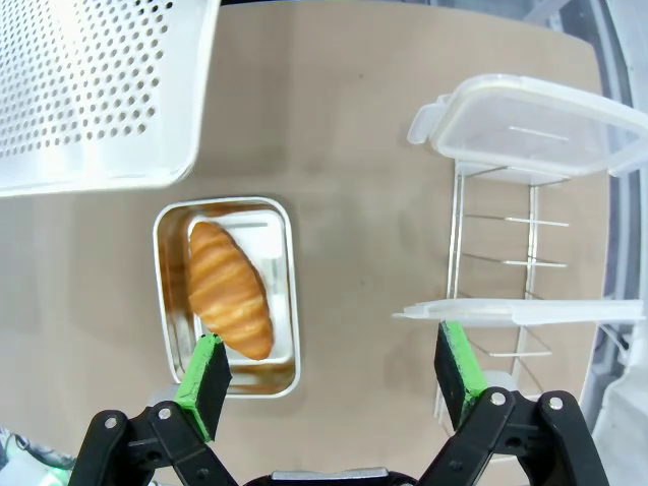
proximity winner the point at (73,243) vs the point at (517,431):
point at (517,431)
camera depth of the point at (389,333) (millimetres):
371
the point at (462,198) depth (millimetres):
357
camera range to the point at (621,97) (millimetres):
1087
